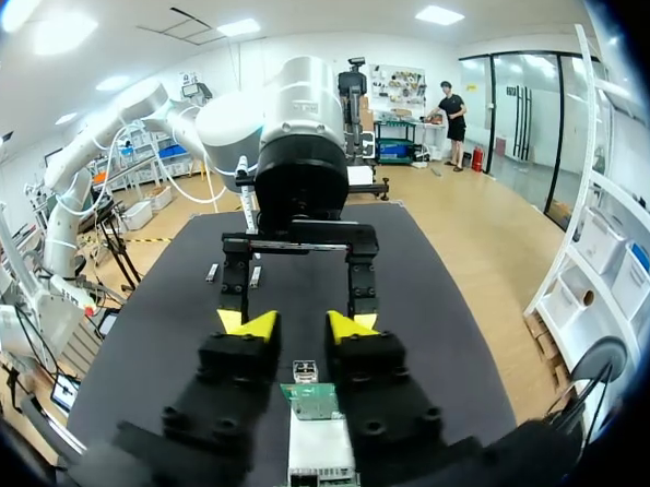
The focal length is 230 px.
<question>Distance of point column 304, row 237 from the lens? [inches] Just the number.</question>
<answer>7.6</answer>
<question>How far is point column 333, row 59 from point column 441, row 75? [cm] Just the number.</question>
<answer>201.2</answer>
